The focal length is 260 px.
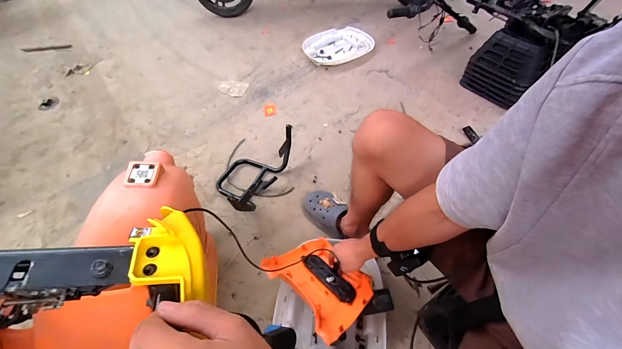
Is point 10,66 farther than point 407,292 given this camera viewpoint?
Yes

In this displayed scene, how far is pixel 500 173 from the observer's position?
0.853 feet

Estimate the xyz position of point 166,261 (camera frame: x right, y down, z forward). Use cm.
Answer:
(-13.2, 7.9, 24.1)

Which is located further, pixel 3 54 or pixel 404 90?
pixel 3 54

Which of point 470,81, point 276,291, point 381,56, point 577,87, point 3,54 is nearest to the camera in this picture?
point 577,87

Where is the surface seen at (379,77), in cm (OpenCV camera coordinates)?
(32.6, -46.2, 125.6)

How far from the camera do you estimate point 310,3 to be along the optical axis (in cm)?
175.9

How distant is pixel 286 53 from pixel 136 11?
47.94 inches

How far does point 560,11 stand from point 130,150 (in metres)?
1.669

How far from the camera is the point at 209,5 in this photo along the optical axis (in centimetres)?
163.2

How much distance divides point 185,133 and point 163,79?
416mm

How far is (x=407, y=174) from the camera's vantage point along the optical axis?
43.8 centimetres

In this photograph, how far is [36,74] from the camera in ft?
4.473

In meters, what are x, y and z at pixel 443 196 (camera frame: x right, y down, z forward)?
(0.169, 0.028, 0.338)

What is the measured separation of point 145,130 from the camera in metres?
1.110

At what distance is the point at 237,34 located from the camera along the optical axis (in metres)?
1.505

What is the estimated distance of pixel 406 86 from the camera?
120.0 centimetres

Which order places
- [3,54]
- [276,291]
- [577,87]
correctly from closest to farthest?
1. [577,87]
2. [276,291]
3. [3,54]

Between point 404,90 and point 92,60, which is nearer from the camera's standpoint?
point 404,90

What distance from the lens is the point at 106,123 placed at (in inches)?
45.06

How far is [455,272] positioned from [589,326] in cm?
25.9

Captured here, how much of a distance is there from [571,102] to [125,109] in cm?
145.0

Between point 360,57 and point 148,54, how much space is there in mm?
1137
